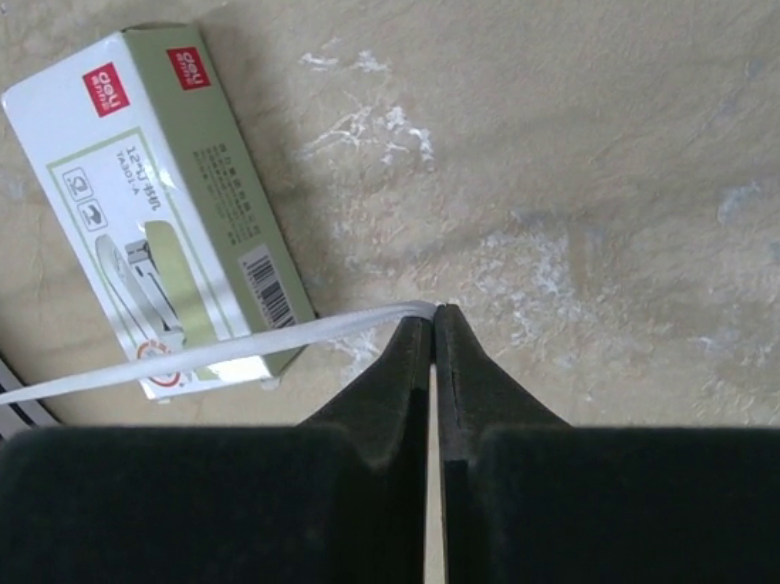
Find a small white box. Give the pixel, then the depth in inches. (x=161, y=201), 7 inches
